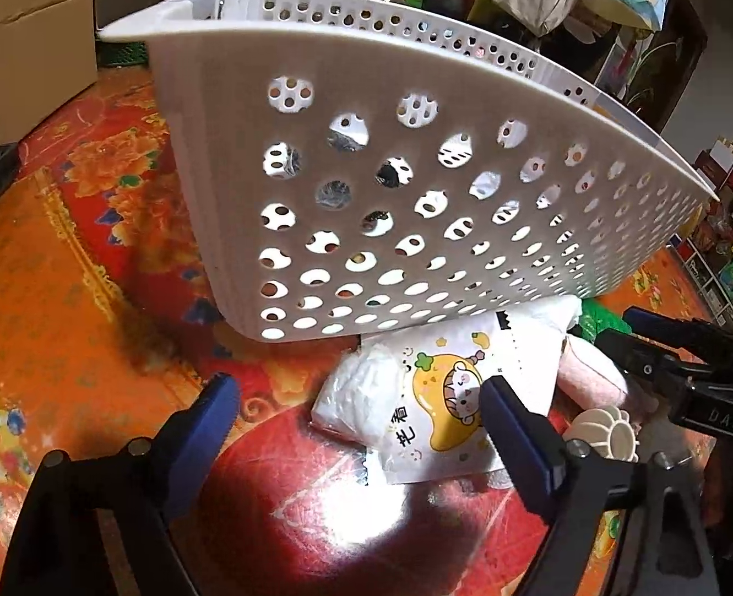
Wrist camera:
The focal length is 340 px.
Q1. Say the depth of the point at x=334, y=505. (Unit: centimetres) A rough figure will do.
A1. ~11 centimeters

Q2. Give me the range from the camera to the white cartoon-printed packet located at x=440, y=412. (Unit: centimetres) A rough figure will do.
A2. ~12 centimeters

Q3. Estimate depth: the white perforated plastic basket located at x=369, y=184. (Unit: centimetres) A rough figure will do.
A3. ~7 centimeters

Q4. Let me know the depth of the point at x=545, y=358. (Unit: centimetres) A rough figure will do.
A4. ~14 centimeters

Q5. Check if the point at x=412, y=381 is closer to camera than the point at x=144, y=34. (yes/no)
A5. No

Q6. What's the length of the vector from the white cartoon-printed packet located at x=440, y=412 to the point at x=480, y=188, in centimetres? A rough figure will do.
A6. ~8 centimeters

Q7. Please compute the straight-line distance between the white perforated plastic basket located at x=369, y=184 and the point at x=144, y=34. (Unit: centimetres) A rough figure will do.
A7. ~5 centimeters

